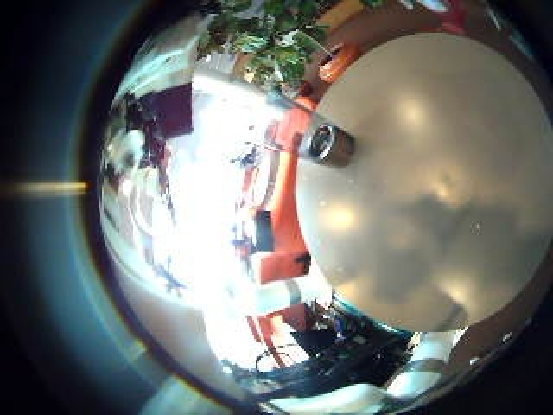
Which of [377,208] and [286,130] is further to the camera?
[377,208]

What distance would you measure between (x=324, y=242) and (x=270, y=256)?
123.7 cm

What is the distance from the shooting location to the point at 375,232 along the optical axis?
26.6 centimetres

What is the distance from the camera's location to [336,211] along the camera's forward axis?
364mm

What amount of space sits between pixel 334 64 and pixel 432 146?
1.676 meters

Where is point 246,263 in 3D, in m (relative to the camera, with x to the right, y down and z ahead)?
(-2.267, 2.140, 2.666)

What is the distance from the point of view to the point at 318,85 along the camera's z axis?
2.320m

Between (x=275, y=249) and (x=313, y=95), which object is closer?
(x=275, y=249)

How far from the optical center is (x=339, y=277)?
0.307 m

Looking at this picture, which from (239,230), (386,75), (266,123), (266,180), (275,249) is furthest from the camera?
(239,230)

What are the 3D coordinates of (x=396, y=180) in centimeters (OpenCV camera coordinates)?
(13.6, -0.4, 25.6)

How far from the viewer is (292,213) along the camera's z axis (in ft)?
3.425

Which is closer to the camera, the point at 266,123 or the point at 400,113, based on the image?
the point at 266,123

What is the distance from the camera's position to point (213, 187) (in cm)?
384.5

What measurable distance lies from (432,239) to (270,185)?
218.4cm

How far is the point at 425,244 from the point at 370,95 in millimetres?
416

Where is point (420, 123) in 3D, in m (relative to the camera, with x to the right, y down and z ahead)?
(0.192, -0.128, 0.231)

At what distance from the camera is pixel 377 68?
1.107ft

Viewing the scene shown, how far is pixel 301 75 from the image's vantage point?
2.912 feet

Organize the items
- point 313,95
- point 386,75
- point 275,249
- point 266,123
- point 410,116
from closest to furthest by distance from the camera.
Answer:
1. point 266,123
2. point 410,116
3. point 386,75
4. point 275,249
5. point 313,95

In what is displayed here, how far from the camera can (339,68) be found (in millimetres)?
1205

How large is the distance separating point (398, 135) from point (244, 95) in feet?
10.527

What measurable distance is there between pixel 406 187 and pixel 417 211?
52 millimetres
